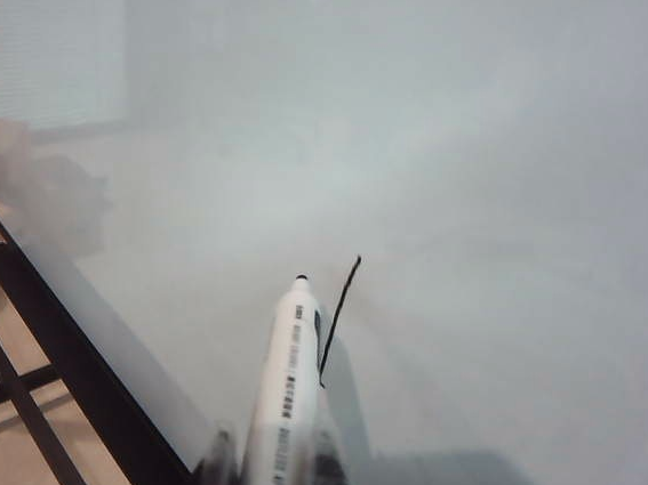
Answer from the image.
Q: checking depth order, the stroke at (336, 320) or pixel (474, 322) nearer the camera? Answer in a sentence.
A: Looking at the stroke at (336, 320) and pixel (474, 322), the camera sits closer to pixel (474, 322).
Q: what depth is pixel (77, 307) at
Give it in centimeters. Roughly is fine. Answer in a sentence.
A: Pixel (77, 307) lies at roughly 51 cm from the camera.
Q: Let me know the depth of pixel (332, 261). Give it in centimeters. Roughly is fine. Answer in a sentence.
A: From where the picture was taken, pixel (332, 261) is about 21 cm away.
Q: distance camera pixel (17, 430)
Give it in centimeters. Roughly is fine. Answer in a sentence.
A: Measured from the camera, pixel (17, 430) is 111 cm away.
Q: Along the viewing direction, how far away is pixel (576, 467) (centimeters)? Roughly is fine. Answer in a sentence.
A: The range from the camera to pixel (576, 467) is 15 cm.
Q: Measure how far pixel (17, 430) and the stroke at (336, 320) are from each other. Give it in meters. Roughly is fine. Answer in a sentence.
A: The distance of pixel (17, 430) from the stroke at (336, 320) is about 1.17 m.
